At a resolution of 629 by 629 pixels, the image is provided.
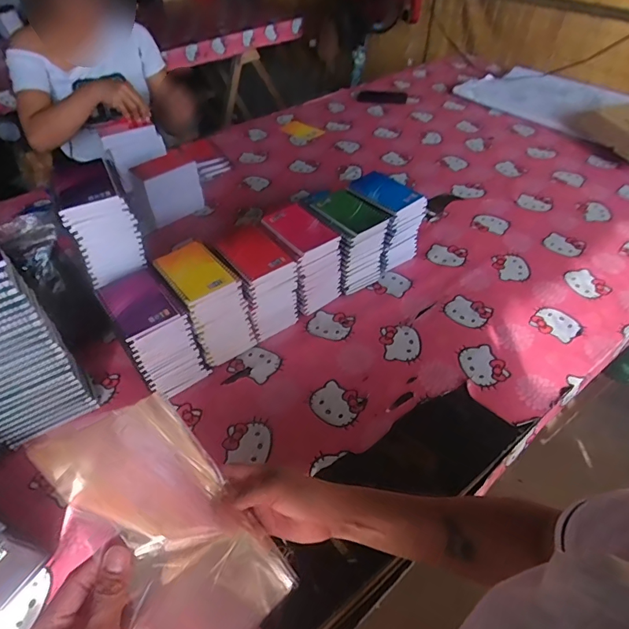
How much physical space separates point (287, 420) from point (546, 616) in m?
0.48

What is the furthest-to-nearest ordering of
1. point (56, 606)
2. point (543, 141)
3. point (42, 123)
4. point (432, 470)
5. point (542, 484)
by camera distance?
1. point (542, 484)
2. point (543, 141)
3. point (42, 123)
4. point (432, 470)
5. point (56, 606)

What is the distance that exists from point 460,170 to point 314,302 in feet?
2.39

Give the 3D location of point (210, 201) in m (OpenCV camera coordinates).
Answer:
(-0.260, -0.283, 1.116)

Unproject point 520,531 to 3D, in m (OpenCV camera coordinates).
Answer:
(0.202, 0.214, 0.439)

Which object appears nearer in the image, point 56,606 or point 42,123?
point 56,606

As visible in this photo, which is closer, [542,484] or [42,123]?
[42,123]

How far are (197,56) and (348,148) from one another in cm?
143.3

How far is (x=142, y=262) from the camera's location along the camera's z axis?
0.74 metres

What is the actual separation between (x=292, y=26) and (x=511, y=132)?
1.52m

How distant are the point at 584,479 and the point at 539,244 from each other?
1.15m

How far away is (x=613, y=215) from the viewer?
1.12 m

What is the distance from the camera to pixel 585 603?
0.22 meters

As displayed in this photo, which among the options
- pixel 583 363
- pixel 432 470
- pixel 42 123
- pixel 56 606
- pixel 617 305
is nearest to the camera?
pixel 56 606

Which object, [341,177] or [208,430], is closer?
[208,430]

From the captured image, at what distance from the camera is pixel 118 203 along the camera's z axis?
0.65 m

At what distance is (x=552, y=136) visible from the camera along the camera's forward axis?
4.841 ft

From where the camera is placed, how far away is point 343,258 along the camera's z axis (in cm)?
81.7

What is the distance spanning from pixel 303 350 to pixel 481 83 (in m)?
1.45

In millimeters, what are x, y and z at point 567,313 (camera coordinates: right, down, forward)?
(486, -3, 857)

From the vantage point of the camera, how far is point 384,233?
84.6 centimetres

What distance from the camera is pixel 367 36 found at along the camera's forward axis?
7.430ft

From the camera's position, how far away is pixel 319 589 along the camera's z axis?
1.757ft
